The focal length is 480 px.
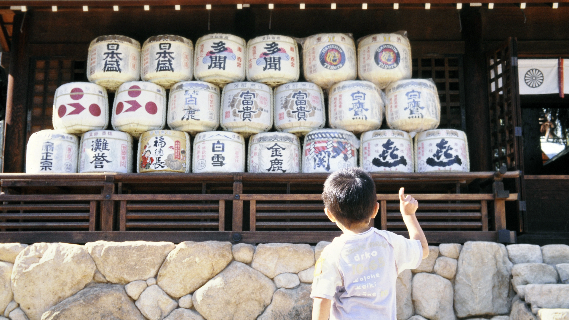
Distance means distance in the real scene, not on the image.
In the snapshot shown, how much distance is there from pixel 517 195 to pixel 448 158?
865 millimetres

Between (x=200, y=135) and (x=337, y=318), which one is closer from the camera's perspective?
(x=337, y=318)

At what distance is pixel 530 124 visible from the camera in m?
9.17

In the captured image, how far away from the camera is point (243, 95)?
19.0 feet

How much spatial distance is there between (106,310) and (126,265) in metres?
0.46

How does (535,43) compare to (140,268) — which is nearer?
(140,268)

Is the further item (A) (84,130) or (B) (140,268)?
(A) (84,130)

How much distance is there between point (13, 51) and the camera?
6.45 metres

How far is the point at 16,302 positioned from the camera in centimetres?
486

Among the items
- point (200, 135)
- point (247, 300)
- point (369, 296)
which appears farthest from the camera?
point (200, 135)

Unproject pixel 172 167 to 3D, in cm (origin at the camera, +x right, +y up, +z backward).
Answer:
(-132, -9, -557)

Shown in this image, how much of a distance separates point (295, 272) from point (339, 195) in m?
2.72

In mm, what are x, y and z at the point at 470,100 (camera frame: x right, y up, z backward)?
(2528, 806, -6461)

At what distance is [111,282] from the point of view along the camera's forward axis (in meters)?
4.87

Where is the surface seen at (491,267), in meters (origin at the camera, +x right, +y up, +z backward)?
(2.11, -1.09, -4.85)

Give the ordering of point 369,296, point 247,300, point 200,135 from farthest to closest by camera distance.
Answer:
point 200,135, point 247,300, point 369,296

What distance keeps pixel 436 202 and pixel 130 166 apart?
4084 mm

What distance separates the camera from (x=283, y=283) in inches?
189

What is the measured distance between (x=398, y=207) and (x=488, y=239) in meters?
1.01

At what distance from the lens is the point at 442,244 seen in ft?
16.4

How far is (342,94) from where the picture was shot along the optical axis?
5.87 metres

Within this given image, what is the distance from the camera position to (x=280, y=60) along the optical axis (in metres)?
5.95

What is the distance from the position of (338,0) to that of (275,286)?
3.33m
